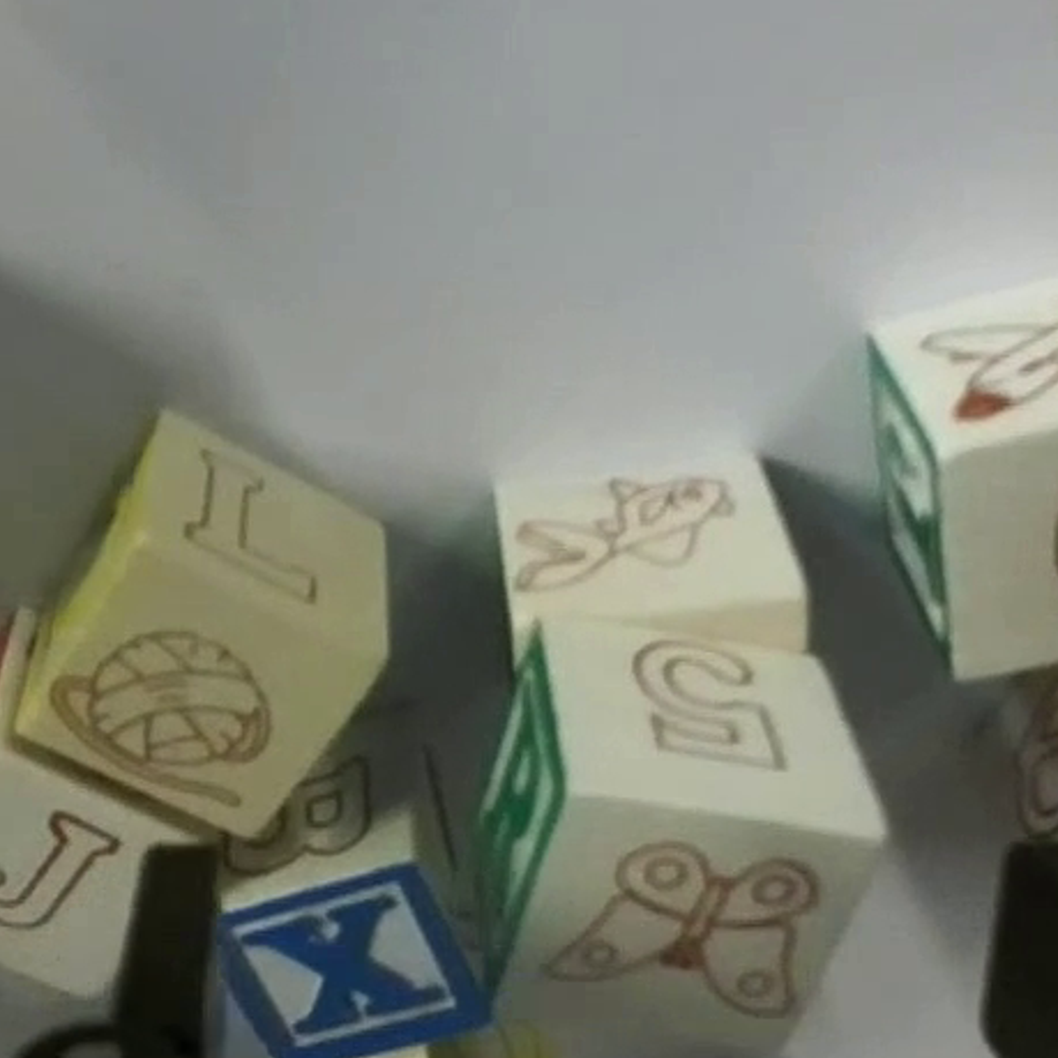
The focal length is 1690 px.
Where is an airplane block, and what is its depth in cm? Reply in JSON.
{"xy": [653, 547], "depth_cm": 18.4}
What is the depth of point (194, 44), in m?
0.171
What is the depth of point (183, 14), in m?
0.170
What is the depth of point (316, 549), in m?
0.189
